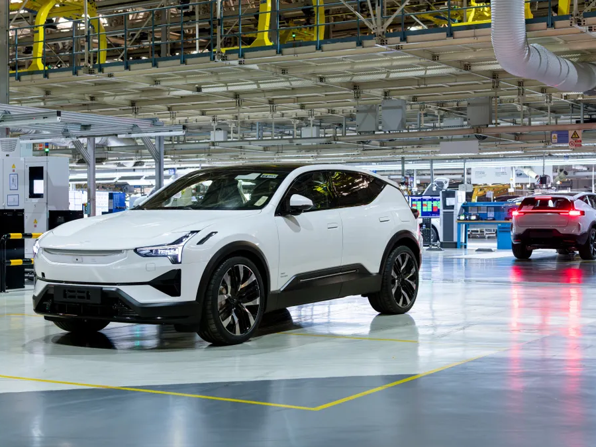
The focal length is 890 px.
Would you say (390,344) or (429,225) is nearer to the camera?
(390,344)

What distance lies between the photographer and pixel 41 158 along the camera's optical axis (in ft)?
51.9

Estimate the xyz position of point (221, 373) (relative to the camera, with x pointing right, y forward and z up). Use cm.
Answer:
(-52, 609, -103)

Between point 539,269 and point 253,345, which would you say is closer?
point 253,345

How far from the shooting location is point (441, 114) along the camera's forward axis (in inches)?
1061

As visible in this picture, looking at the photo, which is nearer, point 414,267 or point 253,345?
point 253,345

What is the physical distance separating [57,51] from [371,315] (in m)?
20.6

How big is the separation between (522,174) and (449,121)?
16481 millimetres

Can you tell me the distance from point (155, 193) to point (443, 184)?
90.8 ft

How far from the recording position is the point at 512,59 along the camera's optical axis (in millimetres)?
13338

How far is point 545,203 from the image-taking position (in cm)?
2052

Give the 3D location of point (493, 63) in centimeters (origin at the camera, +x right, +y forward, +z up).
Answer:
(387, 1739, 317)

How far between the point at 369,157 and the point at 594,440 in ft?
94.0

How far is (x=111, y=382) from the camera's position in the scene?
5.77 meters

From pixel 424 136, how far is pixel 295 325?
14026 mm

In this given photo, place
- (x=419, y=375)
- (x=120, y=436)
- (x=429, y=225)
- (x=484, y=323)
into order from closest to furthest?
(x=120, y=436) < (x=419, y=375) < (x=484, y=323) < (x=429, y=225)

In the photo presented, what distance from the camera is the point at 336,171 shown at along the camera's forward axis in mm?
8914

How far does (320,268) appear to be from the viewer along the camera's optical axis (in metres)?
8.26

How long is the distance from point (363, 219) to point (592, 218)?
13332mm

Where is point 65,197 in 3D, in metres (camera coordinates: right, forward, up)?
(-4.18, 16.08, 0.48)

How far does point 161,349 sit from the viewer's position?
726 cm

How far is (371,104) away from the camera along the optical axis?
21955mm

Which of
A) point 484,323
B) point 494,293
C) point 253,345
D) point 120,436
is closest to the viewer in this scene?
point 120,436
